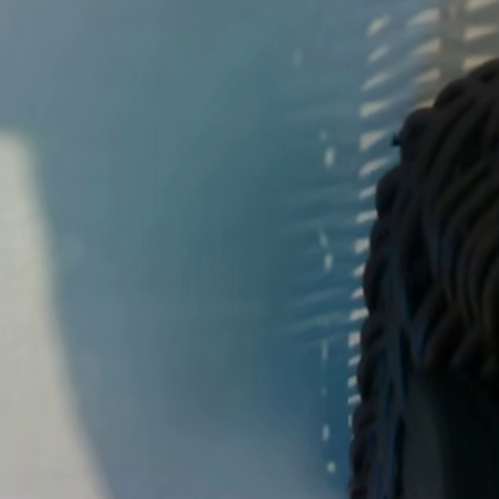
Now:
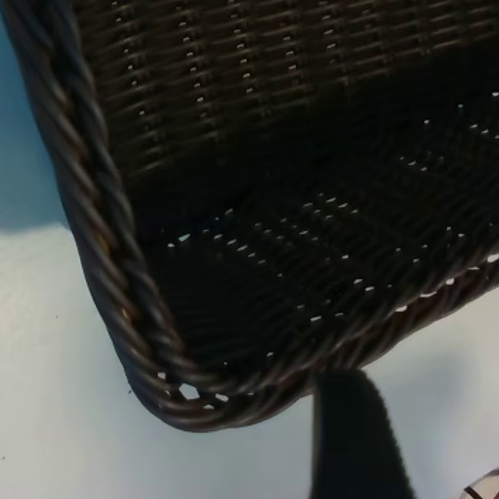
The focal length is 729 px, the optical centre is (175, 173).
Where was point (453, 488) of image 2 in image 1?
out of view
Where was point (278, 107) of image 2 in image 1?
out of view
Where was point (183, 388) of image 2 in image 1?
out of view
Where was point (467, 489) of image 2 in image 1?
out of view
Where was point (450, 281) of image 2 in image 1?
out of view
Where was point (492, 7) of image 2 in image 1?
out of view
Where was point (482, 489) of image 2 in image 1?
out of view
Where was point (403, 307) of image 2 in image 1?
out of view
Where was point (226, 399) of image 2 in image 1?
out of view
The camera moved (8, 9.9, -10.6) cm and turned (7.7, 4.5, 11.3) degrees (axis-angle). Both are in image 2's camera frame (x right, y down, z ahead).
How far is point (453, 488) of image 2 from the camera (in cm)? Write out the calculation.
Same point in image 1: out of view, so can't triangulate
Depth ≈ 39.9 cm
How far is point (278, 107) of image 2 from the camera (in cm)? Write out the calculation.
Same point in image 1: out of view, so can't triangulate
Depth ≈ 26.4 cm
